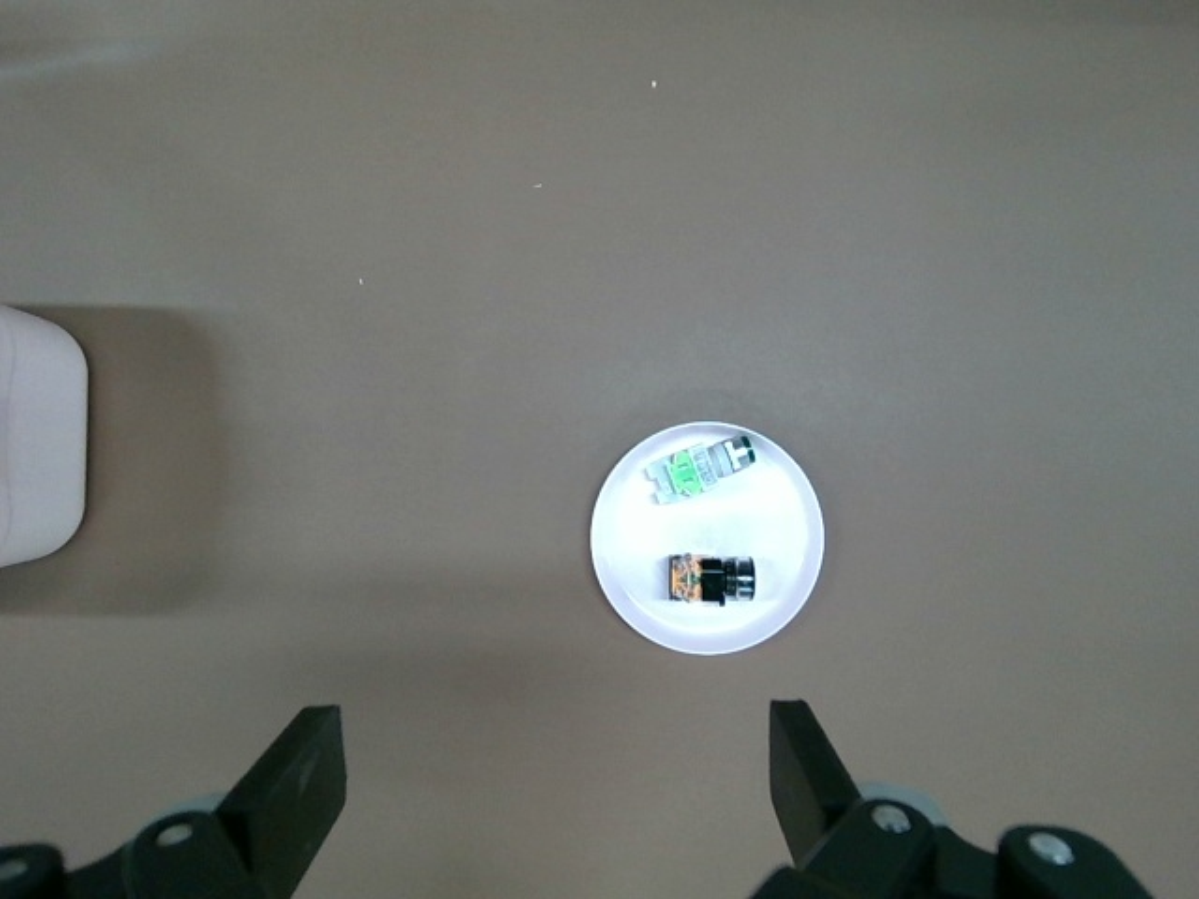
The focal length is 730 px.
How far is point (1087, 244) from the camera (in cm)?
58.6
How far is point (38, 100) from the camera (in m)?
0.60
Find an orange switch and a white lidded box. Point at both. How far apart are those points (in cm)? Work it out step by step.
Orange switch: pixel (707, 581), depth ≈ 55.9 cm
White lidded box: pixel (38, 459), depth ≈ 52.3 cm
Gap across the image ≈ 50.1 cm
Depth gap = 55.9 - 52.3 = 3.6 cm
Distance = √(gap across the image² + depth gap²) = √(50.1² + 3.6²) = 50.2 cm
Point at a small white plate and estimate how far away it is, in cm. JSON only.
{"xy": [787, 542], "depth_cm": 58.5}
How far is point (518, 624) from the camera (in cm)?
59.0
